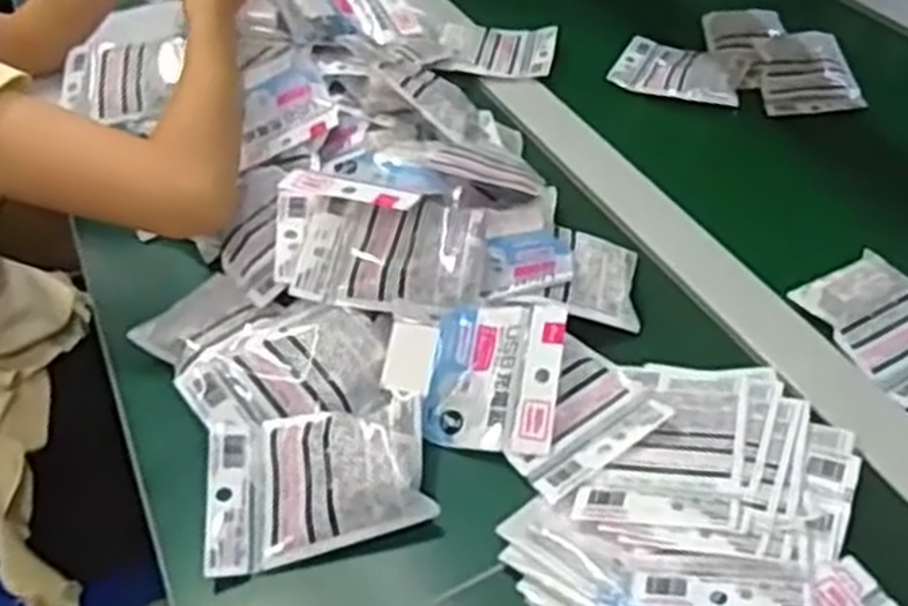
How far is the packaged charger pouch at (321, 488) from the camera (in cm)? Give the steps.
Endpoints: (204, 511), (438, 511)
True size ≈ 14.6 cm
Size in the image = 438 - 204 = 234 px
Focal length ≈ 980 px
Distance from the camera = focal length × true size / size in the image = 980 × 14.6 / 234 = 61.1 cm
